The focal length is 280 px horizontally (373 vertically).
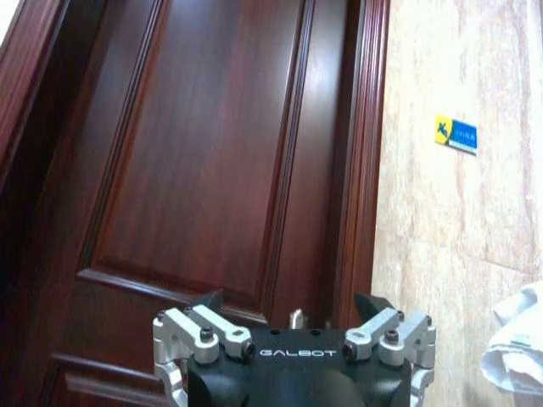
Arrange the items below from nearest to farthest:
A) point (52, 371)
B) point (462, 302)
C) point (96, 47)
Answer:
point (52, 371) → point (462, 302) → point (96, 47)

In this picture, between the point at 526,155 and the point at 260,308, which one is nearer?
the point at 260,308

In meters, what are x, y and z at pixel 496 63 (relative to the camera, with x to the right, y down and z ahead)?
(0.634, -0.312, 0.794)

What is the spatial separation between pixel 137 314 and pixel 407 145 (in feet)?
2.298

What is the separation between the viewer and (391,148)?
68.4cm

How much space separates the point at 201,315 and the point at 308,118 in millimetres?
678

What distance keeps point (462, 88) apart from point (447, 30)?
0.140 metres

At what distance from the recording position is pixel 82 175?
643 millimetres

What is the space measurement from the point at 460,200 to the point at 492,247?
0.111 meters

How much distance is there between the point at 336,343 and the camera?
0.433 ft

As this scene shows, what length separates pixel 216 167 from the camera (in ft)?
2.334

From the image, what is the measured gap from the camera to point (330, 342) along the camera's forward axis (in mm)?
133

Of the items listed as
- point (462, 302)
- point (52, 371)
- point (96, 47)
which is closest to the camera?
point (52, 371)

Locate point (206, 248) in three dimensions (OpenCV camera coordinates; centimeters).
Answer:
(-16.6, 7.4, 66.5)

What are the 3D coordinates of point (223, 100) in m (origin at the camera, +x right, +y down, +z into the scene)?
(-0.142, -0.219, 0.753)

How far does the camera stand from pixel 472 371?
60.3 centimetres

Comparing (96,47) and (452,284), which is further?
(96,47)

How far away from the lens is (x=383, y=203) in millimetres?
650

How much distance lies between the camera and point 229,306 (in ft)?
2.108

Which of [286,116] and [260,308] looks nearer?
[260,308]

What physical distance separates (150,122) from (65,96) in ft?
0.609

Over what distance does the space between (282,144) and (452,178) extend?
1.431ft

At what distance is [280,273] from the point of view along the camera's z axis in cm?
67.8
